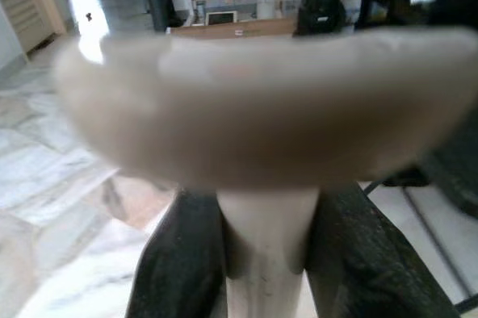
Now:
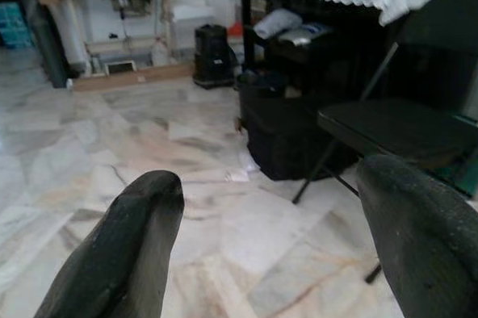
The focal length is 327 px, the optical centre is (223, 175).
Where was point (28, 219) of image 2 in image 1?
[85, 164]
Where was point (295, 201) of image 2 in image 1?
hidden
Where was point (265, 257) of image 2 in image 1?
hidden
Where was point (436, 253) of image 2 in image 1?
on the gripper
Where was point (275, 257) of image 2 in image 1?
hidden
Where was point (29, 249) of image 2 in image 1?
[75, 193]
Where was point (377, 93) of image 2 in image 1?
out of view
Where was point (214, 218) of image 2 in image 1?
hidden
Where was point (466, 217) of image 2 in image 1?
on the gripper
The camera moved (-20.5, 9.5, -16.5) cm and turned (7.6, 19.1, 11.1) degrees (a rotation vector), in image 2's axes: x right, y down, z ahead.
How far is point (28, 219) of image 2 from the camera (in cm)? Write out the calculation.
In image 1: (85, 164)
Lens distortion: small
Without the rotation = (85, 164) rotated by (-7.6, -19.1, -11.1) degrees = (-68, 256)
Shift in x = -68 − 28 = -96 px
Pixels from centre = -68 − 223 = -291 px
Depth = (focal length × move right − pixels from centre × move ahead) ÷ shift = (327 × (-20.5) − (-291) × (-16.5)) ÷ (-96) = (-6703.5 − 4801.5) ÷ (-96) = -11505 ÷ (-96) = 119.8 cm
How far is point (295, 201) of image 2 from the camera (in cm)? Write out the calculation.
In image 1: hidden, so can't triangulate
Depth by eye ≈ 123.7 cm
